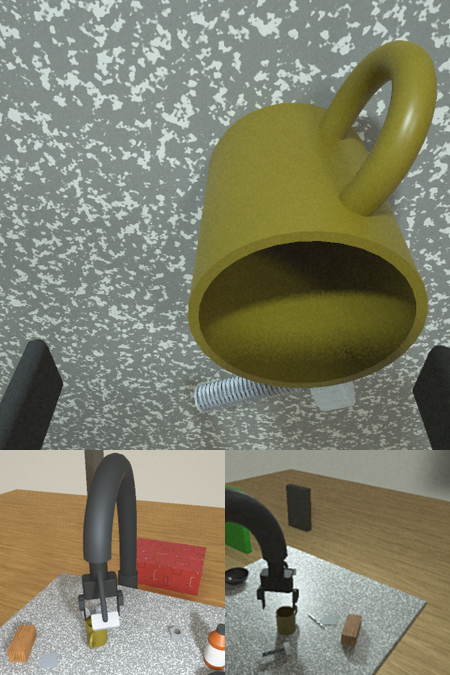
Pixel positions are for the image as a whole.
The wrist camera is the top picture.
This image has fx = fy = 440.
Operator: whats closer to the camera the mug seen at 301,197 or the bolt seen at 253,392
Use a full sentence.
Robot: In the comparison between the mug seen at 301,197 and the bolt seen at 253,392, the closer to the camera is the mug.
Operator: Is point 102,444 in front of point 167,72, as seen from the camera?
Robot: No
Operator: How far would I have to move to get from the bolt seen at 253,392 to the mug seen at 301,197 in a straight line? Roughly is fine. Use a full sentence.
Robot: A straight line from the bolt seen at 253,392 to the mug seen at 301,197 would be 157 millimeters long.
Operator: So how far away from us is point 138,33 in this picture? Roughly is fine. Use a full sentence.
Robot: The camera sees point 138,33 at a depth of 150 millimeters.
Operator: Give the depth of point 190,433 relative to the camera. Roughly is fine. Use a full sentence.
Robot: In camera coordinates, point 190,433 has a depth of 319 millimeters.
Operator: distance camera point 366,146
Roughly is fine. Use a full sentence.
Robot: Judging by eye, point 366,146 is 172 millimeters from the camera.
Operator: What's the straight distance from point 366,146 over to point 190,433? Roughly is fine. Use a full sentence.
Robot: The direct distance between point 366,146 and point 190,433 works out to 248 millimeters.
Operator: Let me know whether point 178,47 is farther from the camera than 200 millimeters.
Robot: No
